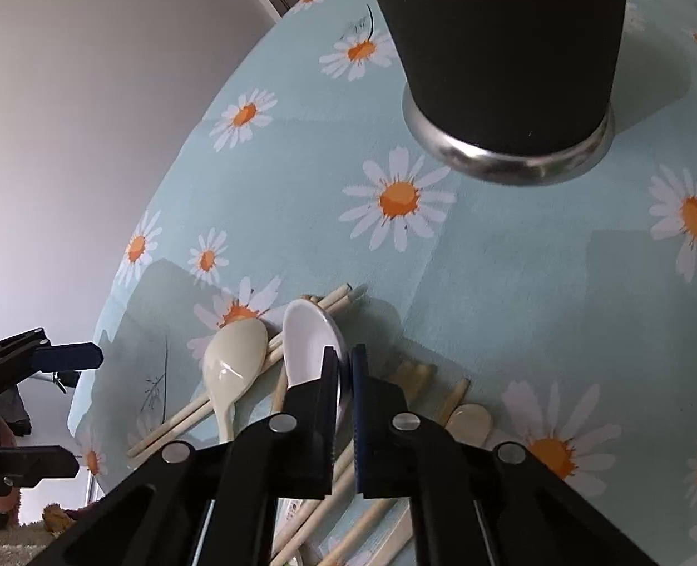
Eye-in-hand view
I'd like to know the distance between the tall black holder near (507, 32) and the white ceramic spoon near (309, 344).

13.3 centimetres

Where along the depth axis is the point at (565, 79), counting from the camera?

8.5 centimetres

ok so the cream spoon near (232, 361) and the tall black holder near (507, 32), which one is further away from the camera in this shot

the cream spoon

Depth of the point at (209, 38) from the viewer?

108.4 centimetres

In this picture, how far from the camera is the point at (577, 481)?

9.3 centimetres

Which is further into the scene, the point at (197, 357) or the white ceramic spoon near (309, 344)?

the point at (197, 357)

Is the point at (270, 94) farther from the camera than the point at (601, 319)? (Y/N)

Y

distance from camera to the point at (170, 213)?

22.5 centimetres

